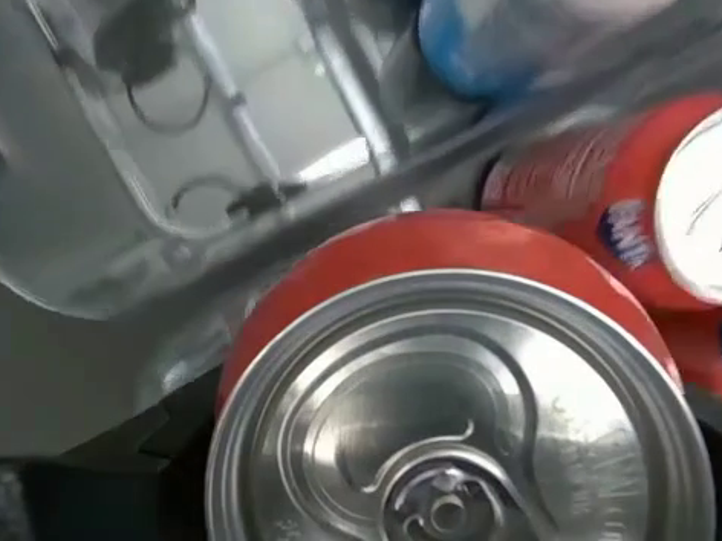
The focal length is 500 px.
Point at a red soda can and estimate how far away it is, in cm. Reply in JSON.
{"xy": [689, 190], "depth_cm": 13.9}
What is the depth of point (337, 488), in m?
0.063
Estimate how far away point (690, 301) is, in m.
0.144
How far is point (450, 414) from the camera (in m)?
0.063
